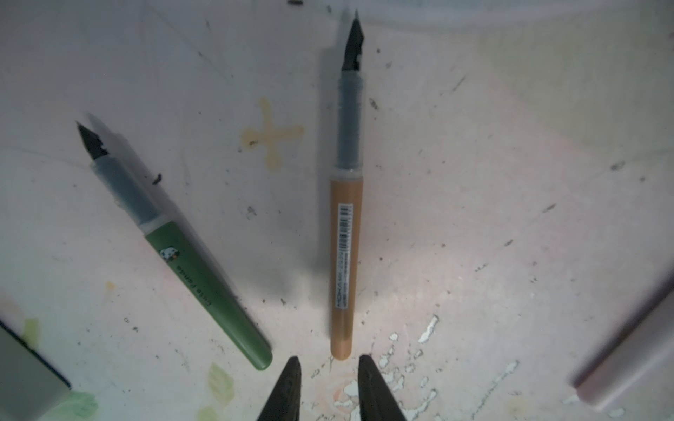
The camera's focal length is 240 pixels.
Query: Give your best guess for how wide the brown pen seen at x=347, y=177 is.
Result: ~1 cm
Query: need distance the brown pen seen at x=347, y=177 to the green pen seen at x=165, y=235
Result: ~8 cm
Query: Please tell me the depth of the green pen seen at x=165, y=235 as seen from the camera.
Result: ~10 cm
